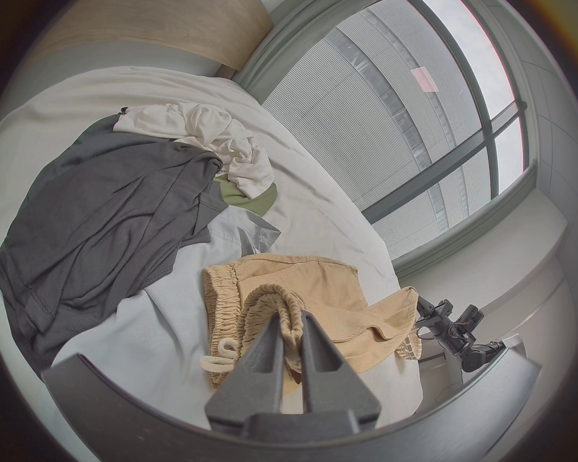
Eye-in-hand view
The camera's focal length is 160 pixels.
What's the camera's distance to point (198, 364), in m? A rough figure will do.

Roughly 0.11 m.

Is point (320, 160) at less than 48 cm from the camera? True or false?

False.

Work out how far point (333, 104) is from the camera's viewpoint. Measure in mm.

Roughly 858 mm.

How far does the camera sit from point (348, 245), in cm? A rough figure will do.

Roughly 57 cm.

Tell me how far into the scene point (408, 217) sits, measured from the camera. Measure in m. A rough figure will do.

Roughly 1.36 m.

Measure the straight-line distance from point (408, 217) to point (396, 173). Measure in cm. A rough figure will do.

Roughly 53 cm.

